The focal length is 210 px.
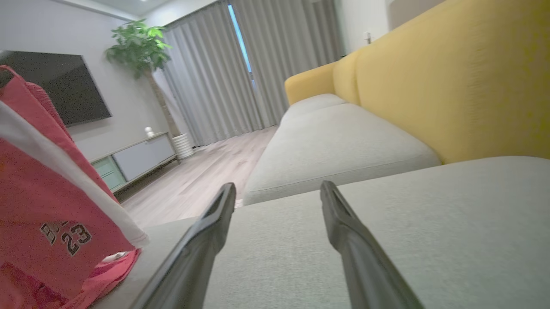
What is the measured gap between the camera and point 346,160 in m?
0.58

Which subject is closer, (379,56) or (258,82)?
(379,56)

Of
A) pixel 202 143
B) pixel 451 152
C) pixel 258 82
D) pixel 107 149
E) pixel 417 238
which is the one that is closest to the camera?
pixel 417 238

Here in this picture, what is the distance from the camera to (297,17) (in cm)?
304.2

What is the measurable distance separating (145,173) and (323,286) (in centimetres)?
266.8

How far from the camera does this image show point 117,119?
2573 mm

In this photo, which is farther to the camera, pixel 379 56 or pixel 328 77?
pixel 328 77

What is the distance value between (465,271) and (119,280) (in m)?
0.45

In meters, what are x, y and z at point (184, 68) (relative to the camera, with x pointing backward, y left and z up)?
(-3.535, 1.535, 1.737)

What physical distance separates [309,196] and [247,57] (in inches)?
138.64

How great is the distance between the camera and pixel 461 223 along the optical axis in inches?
9.54

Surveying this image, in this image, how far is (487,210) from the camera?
0.25m

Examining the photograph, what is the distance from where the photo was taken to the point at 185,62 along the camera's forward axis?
3494 millimetres

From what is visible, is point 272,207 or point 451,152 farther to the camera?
point 451,152

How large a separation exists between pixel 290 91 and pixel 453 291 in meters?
2.75

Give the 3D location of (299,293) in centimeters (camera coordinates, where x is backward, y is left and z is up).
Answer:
(-22.1, -2.5, -12.7)

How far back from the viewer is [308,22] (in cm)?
304.5

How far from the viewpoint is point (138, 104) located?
2924 mm

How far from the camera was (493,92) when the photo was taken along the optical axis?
1.328 feet

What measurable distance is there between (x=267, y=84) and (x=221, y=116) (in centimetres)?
100.3

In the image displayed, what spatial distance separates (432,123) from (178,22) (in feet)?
13.19

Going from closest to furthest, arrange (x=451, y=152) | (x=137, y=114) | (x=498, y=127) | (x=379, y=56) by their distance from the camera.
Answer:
(x=498, y=127), (x=451, y=152), (x=379, y=56), (x=137, y=114)

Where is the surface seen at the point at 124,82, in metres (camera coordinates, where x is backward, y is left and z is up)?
(-2.780, 2.014, 1.197)
